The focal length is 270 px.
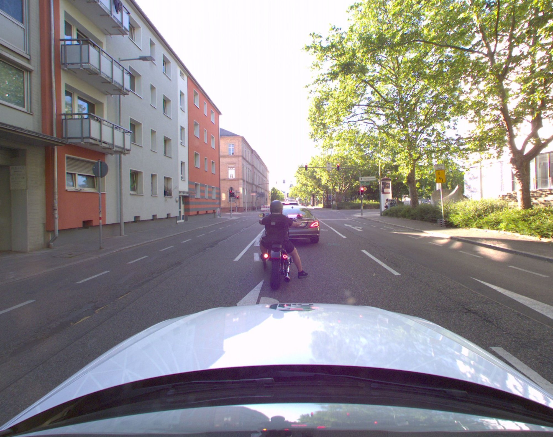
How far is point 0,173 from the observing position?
30.9ft

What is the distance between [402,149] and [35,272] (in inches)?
802

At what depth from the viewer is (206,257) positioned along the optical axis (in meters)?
8.16

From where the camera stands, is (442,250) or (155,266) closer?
(155,266)

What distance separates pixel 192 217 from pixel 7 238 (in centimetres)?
1446

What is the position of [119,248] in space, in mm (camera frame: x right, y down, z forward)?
(-5736, 1066, 10243)

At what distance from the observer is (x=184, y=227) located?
18647 millimetres

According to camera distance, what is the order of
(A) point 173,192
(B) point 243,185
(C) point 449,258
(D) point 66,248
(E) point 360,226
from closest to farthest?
(C) point 449,258
(D) point 66,248
(E) point 360,226
(A) point 173,192
(B) point 243,185

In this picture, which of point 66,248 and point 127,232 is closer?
point 66,248

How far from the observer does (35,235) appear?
9.52 m

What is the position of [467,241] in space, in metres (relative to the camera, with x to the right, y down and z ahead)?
(7.37, 0.87, 10.12)

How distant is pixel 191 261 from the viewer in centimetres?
760

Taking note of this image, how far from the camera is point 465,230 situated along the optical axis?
12.2 meters

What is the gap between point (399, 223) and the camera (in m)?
18.1

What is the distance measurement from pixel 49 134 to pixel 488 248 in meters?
15.6

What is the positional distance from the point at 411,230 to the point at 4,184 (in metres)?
17.6

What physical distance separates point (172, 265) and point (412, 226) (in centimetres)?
1371

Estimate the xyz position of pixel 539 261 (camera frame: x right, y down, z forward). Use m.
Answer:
(6.82, 1.08, 6.75)

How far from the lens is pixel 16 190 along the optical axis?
9.24 meters

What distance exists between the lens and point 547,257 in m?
6.89

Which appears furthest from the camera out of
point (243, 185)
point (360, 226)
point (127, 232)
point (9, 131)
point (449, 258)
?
point (243, 185)

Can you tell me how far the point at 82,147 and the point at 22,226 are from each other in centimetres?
364

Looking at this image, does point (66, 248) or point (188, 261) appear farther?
point (66, 248)
